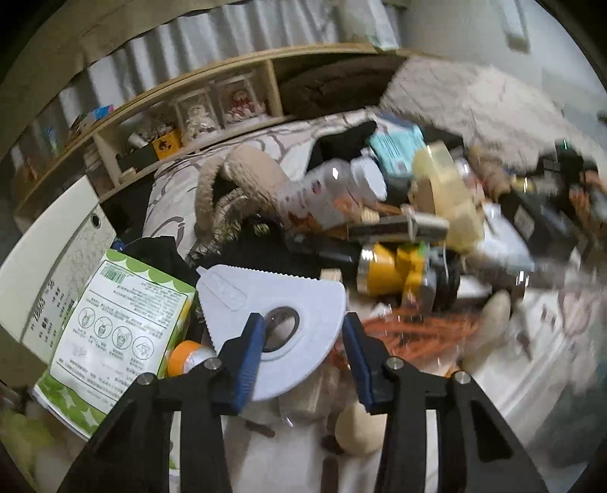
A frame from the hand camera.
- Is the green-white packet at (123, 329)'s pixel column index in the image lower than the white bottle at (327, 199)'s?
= yes
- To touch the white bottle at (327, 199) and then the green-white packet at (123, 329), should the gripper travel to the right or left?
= left
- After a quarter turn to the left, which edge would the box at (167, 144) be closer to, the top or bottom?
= bottom
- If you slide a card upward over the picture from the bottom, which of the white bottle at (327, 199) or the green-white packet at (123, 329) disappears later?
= the white bottle
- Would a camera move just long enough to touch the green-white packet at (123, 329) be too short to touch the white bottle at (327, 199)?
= yes
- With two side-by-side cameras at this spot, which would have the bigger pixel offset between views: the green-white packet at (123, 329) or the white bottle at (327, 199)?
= the green-white packet
